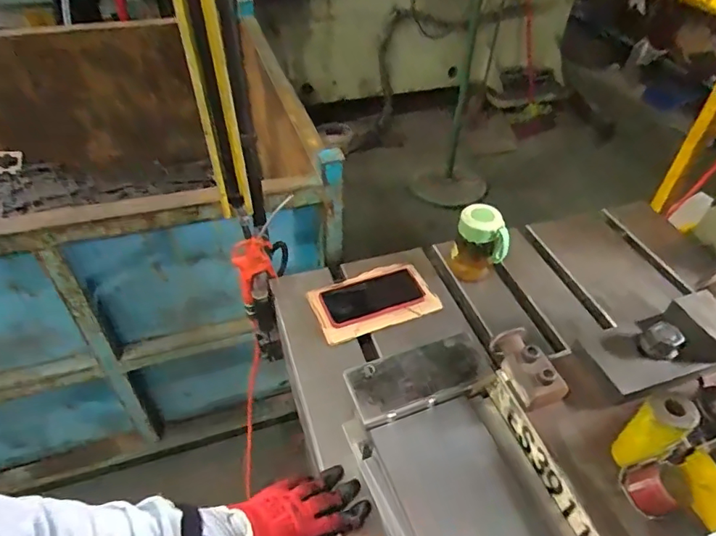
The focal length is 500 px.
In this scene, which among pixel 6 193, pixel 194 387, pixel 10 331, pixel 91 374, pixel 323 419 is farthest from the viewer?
pixel 6 193

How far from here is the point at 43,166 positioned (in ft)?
5.810

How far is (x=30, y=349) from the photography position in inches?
46.45

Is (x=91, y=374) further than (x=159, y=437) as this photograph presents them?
No

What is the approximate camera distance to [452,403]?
0.572m

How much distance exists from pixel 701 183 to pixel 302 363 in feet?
3.306

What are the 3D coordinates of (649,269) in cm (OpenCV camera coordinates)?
(53.7, 0.3, 91.5)

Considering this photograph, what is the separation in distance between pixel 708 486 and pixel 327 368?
0.545m

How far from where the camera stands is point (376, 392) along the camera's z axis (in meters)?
0.573

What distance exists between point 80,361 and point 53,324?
0.122m

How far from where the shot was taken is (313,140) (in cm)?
120.3

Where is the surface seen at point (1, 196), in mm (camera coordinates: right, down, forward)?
(-1259, -252, 1753)

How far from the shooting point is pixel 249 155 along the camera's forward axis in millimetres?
824

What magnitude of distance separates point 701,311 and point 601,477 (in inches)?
9.89

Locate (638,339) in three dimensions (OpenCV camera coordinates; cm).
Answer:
(33.1, 8.4, 58.6)

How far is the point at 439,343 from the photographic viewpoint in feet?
1.996

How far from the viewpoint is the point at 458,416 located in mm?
566

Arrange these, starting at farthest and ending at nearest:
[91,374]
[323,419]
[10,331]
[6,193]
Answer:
[6,193] > [91,374] > [10,331] > [323,419]

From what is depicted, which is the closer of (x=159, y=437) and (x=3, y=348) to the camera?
(x=3, y=348)

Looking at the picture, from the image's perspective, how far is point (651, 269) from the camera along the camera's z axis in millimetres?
916

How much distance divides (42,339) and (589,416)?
3.885 ft

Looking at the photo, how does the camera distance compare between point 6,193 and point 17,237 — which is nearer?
point 17,237

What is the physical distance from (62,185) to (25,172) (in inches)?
5.77
